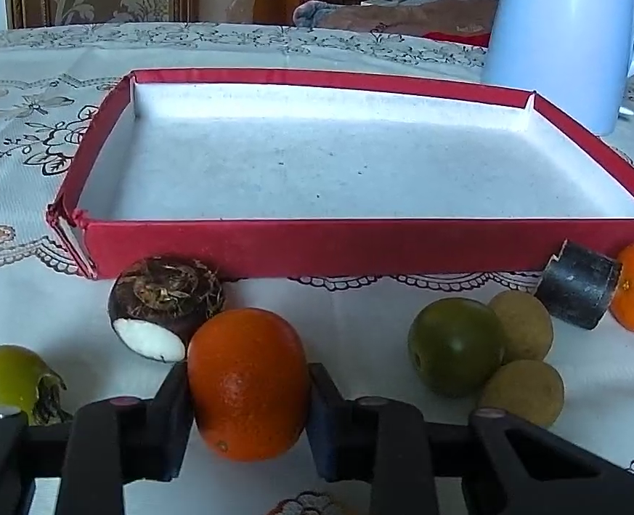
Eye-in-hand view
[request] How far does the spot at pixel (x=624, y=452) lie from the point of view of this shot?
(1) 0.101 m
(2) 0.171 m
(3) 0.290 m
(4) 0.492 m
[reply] (2)
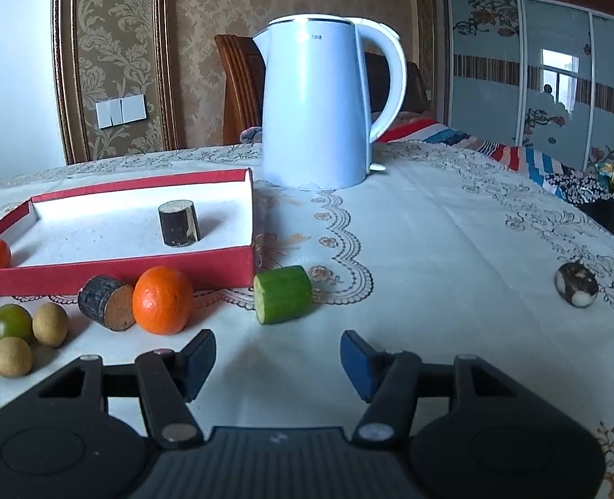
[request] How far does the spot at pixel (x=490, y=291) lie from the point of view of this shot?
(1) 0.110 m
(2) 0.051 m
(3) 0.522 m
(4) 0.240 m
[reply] (4)
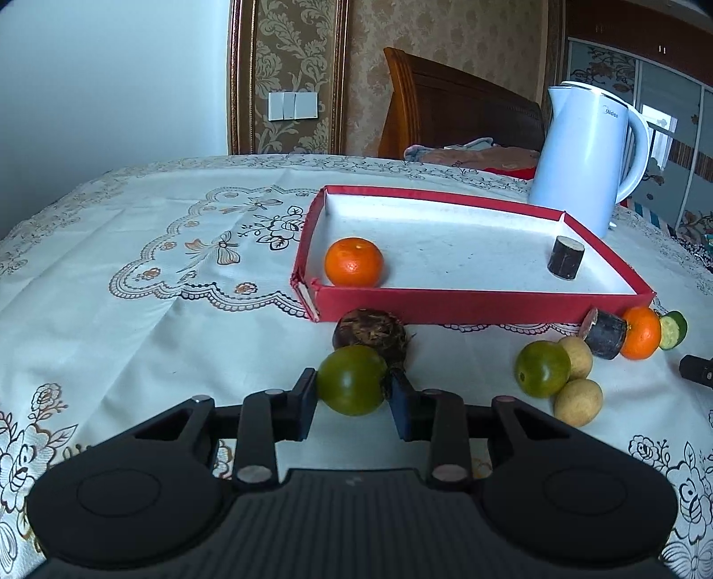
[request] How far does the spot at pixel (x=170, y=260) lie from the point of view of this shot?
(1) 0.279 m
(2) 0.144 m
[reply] (1)
